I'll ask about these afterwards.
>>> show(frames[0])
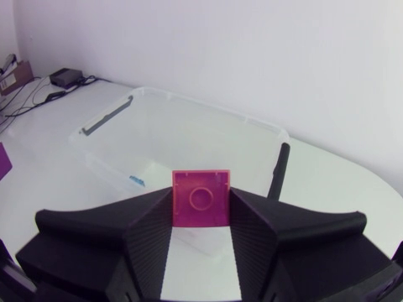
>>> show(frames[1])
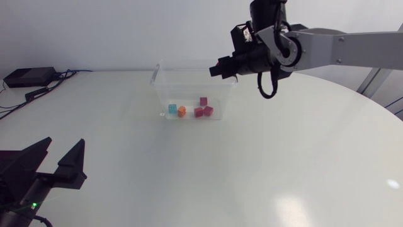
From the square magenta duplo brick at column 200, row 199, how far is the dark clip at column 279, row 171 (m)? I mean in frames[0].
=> 0.132m
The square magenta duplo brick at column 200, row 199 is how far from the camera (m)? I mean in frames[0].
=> 0.101m
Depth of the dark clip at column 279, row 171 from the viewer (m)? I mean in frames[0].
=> 0.200m
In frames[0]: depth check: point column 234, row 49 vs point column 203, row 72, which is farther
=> Point column 203, row 72
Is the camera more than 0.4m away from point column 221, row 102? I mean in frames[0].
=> Yes
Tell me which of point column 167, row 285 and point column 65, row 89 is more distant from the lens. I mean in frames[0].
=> Point column 65, row 89
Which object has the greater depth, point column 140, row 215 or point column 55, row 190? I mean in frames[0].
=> Point column 55, row 190
